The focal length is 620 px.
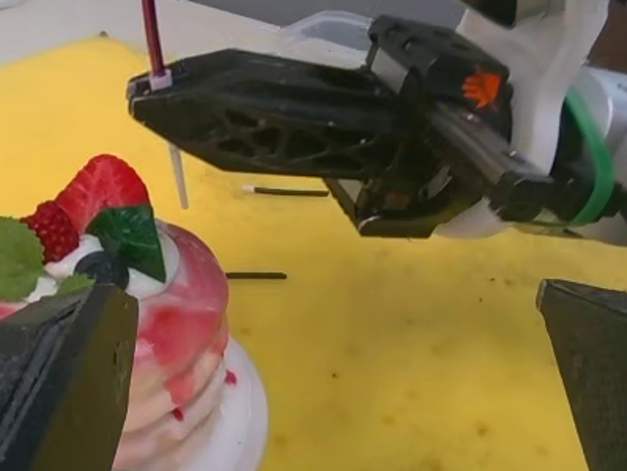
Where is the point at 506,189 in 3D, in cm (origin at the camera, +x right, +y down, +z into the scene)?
(4.4, -1.0, 14.3)

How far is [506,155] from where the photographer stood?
149 mm

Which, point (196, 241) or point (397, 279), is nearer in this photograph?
point (196, 241)

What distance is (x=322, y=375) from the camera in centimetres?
26.2

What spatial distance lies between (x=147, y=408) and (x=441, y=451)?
0.404 ft

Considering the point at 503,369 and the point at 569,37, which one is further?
the point at 503,369

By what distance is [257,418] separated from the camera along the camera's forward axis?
0.224 metres

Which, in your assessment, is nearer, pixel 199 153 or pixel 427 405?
pixel 199 153

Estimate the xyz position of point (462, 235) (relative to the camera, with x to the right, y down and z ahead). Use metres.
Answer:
(0.049, 0.000, 0.209)

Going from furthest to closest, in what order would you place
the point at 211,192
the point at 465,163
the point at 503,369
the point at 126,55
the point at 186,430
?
the point at 126,55
the point at 211,192
the point at 503,369
the point at 186,430
the point at 465,163

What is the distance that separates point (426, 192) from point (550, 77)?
0.153 ft

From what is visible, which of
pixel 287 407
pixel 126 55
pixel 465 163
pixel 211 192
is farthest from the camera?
pixel 126 55

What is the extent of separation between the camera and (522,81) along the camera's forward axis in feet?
0.587

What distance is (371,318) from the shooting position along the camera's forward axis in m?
0.297

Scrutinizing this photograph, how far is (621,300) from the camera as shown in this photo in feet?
0.287

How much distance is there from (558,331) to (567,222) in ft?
0.368

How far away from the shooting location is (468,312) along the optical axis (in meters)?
0.314

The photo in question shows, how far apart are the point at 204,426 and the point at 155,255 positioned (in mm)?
65

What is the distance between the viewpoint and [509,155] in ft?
0.491

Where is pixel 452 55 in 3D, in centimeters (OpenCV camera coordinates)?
(3.7, -4.8, 16.7)

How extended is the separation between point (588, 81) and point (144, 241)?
15.3cm

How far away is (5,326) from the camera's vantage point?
75mm

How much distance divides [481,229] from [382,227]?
0.034m
